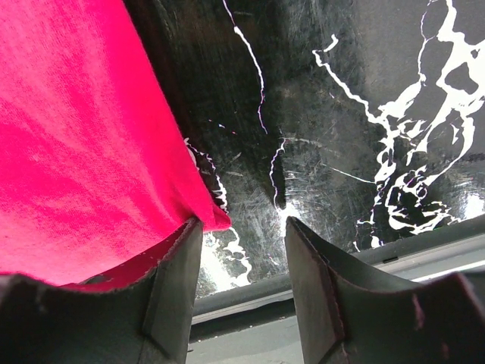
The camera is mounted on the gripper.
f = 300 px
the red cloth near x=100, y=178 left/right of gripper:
left
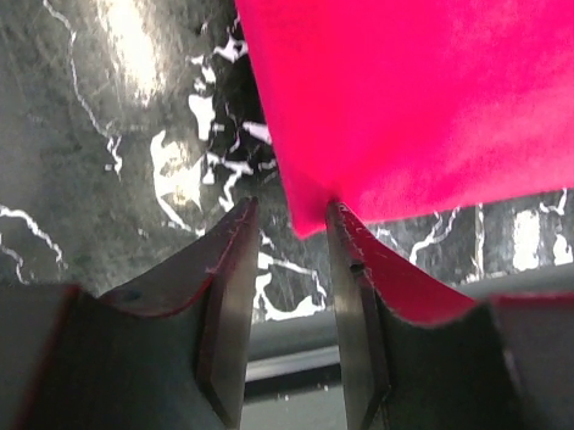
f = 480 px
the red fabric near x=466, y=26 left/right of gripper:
right
